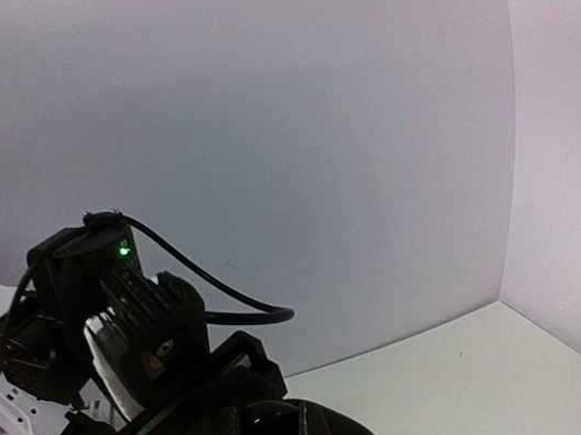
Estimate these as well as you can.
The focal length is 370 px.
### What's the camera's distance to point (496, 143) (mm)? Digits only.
617

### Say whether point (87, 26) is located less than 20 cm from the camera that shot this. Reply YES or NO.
NO

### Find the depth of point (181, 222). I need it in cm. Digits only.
47.1

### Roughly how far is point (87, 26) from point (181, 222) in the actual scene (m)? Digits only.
0.280

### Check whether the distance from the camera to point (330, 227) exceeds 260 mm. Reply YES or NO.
YES

